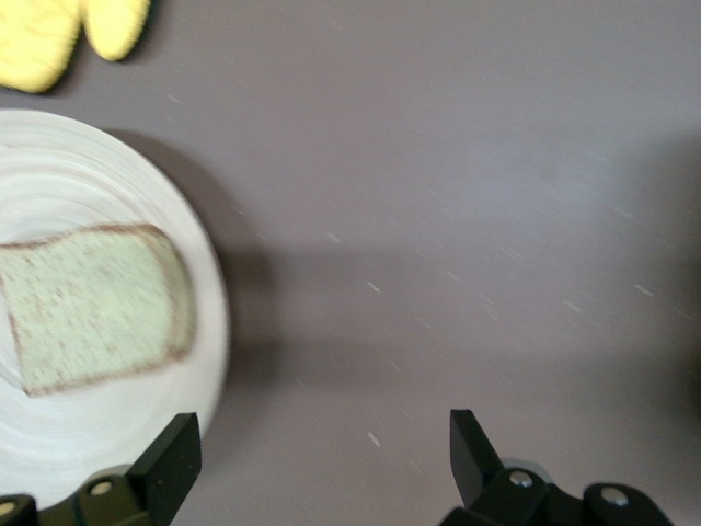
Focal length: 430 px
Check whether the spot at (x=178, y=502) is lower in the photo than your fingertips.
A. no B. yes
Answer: B
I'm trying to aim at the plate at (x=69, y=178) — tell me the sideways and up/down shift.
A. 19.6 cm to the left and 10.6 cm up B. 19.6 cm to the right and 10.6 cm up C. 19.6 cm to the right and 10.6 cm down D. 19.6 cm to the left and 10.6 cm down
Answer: A
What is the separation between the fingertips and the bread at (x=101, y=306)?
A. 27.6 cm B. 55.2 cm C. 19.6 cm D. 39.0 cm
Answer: C
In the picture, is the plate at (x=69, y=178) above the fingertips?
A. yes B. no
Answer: A
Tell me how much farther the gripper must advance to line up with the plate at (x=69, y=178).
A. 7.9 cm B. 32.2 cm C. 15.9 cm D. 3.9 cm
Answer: C
